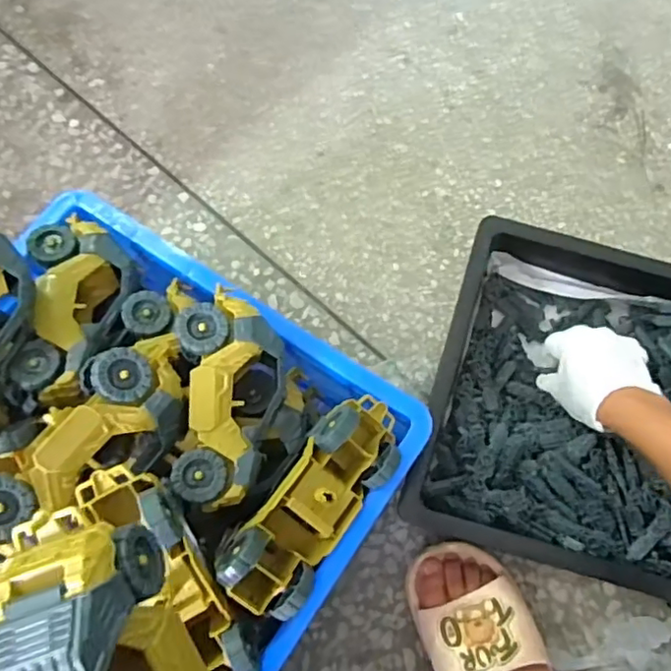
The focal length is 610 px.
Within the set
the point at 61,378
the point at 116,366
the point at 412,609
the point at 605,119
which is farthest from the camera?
the point at 605,119

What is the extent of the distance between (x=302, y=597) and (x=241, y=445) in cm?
11.6

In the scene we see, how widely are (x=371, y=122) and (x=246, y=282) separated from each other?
24.9 cm

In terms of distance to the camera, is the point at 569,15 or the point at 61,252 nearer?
the point at 61,252

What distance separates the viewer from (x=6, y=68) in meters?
0.805

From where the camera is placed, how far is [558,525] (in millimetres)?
517

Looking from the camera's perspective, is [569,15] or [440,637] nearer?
[440,637]

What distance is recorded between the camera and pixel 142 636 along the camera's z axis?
0.987 feet

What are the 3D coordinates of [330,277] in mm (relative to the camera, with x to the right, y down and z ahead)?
(0, -60, 680)

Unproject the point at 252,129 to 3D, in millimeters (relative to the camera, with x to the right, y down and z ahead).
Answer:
(-89, -237, 747)

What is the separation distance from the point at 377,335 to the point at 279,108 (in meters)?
0.306

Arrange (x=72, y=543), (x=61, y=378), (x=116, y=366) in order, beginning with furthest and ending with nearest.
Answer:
1. (x=61, y=378)
2. (x=116, y=366)
3. (x=72, y=543)

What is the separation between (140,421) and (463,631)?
1.026 feet

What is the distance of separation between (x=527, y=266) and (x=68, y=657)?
0.513 meters

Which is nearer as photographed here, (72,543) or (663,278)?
(72,543)

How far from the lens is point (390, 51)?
2.531 ft

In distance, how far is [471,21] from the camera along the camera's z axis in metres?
0.783

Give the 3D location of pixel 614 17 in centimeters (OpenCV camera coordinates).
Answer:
(35.9, -40.1, 75.8)

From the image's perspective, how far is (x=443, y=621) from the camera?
503 millimetres

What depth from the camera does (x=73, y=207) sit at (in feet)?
1.887

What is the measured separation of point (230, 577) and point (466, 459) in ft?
0.773

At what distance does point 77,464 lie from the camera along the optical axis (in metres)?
0.429

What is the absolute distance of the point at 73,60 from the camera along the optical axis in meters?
0.803
